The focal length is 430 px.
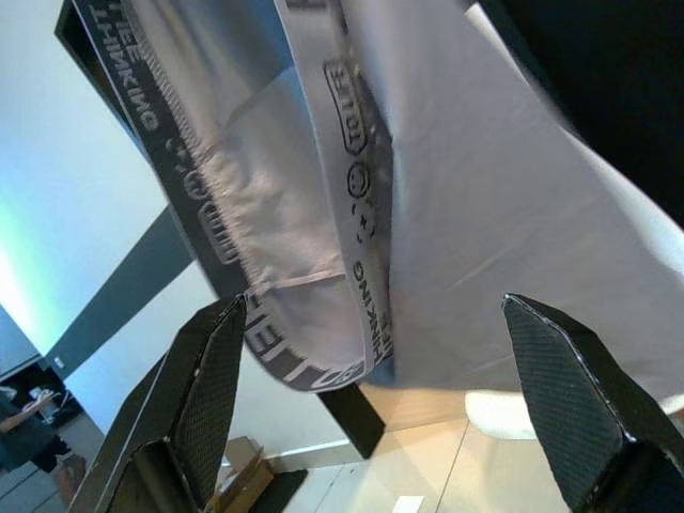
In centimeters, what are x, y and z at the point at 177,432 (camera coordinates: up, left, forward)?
(-2.9, 2.6, 6.8)

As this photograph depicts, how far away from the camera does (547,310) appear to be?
0.09 meters

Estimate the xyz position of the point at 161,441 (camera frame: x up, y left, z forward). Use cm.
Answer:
(-2.9, 2.7, 6.5)

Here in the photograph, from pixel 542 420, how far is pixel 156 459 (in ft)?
0.25

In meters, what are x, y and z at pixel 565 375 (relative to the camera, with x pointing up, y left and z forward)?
(-0.025, -0.044, 0.083)

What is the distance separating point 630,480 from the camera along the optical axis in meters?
0.07

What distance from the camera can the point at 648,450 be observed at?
65mm

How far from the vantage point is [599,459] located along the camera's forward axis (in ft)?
0.23

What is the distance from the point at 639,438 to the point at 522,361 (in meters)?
0.04

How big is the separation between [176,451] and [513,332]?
0.253ft

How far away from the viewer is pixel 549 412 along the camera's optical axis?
0.281ft

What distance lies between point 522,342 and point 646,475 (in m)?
0.04

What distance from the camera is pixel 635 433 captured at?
0.07 metres

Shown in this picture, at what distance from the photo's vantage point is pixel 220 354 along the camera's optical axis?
8.7cm

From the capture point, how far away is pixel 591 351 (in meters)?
0.08

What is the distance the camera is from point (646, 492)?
6.5cm

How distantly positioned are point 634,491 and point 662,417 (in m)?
0.01
